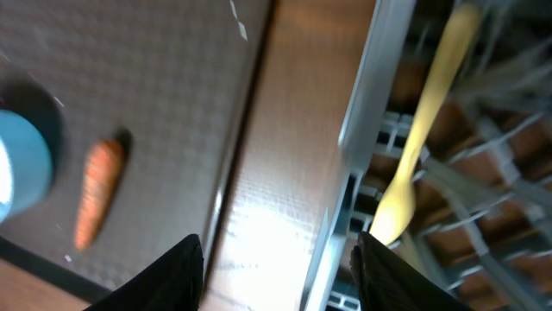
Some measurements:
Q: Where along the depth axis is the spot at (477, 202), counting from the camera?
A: 0.19 m
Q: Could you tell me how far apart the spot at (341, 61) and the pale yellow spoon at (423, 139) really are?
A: 0.08 m
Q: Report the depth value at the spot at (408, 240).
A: 0.19 m
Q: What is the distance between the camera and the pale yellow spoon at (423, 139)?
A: 0.18 m
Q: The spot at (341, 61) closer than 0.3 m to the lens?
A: yep
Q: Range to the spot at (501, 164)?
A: 0.19 m
